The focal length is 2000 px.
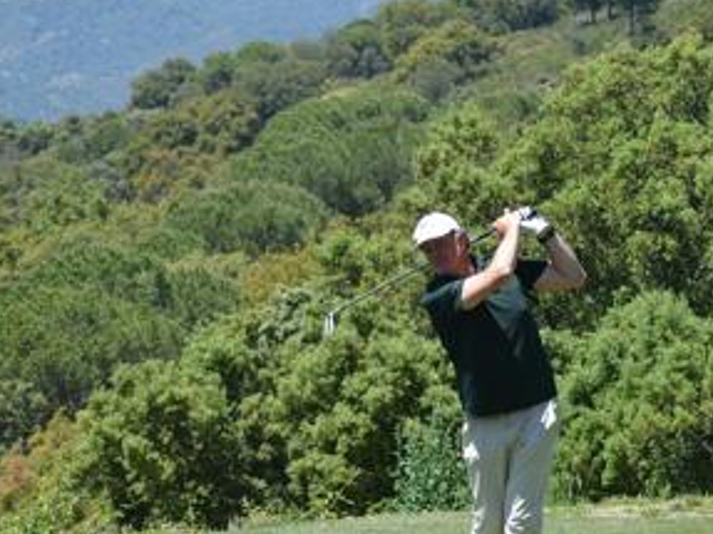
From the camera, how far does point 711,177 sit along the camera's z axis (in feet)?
134

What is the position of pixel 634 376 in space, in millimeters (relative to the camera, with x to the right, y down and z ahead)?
(5175, 2036, 36929)

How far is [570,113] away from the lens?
4652 centimetres

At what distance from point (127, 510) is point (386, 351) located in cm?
721

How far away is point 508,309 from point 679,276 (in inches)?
1289

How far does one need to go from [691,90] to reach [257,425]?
1277cm

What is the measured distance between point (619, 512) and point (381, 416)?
72.4 ft

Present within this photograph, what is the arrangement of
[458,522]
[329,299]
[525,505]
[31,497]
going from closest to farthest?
[525,505], [458,522], [329,299], [31,497]

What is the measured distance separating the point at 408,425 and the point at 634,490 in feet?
15.8

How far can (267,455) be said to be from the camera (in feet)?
153

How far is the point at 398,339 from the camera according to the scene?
1700 inches

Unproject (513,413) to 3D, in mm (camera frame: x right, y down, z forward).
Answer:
(868, 813, 11043)

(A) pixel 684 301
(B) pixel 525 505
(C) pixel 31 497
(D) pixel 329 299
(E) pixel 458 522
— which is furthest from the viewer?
(C) pixel 31 497

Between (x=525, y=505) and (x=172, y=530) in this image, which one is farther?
(x=172, y=530)

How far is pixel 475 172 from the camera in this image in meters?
45.8

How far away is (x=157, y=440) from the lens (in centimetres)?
4539

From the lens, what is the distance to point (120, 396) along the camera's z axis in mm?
46376

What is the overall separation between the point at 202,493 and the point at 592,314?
32.3ft

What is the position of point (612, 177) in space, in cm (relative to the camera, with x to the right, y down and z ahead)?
(548, -192, 4256)

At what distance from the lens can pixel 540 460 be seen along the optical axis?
11035mm

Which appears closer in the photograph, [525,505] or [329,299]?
[525,505]

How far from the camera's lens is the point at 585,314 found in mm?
43943

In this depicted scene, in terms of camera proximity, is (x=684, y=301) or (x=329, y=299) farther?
(x=329, y=299)
